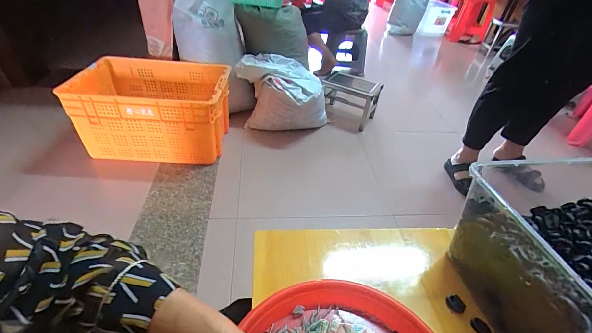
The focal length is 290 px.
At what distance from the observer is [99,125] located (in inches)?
44.92

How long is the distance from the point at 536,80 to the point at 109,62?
70.56 inches

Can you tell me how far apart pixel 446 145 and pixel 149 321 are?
6.059ft

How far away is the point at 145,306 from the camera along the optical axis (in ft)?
0.804

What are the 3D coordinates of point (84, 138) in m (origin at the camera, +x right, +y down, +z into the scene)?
(-0.854, -0.112, 1.182)

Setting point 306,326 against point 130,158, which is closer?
point 306,326

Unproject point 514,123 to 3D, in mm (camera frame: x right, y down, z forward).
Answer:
(960, -189, 1288)

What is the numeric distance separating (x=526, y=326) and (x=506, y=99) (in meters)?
1.192

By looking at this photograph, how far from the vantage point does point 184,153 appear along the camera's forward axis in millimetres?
1249

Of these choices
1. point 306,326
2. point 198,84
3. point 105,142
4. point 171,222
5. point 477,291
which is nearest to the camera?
point 306,326

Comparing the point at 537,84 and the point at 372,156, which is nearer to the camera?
the point at 537,84

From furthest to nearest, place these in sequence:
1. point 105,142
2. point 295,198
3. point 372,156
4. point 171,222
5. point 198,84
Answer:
point 295,198 → point 372,156 → point 198,84 → point 105,142 → point 171,222

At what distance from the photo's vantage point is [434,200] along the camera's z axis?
1.694 metres

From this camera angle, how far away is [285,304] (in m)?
0.328

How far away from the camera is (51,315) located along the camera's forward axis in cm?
24.1

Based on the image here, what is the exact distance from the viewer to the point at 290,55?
160.0 cm

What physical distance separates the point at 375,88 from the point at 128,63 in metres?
1.286

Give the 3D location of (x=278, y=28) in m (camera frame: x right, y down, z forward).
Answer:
(-0.089, -0.689, 1.457)

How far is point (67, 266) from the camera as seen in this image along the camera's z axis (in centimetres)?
25.8

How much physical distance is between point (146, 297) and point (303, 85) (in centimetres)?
125.7

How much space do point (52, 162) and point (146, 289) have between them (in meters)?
1.673

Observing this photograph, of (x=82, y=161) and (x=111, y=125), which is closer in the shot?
(x=111, y=125)

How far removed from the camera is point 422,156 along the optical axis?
1.803 metres
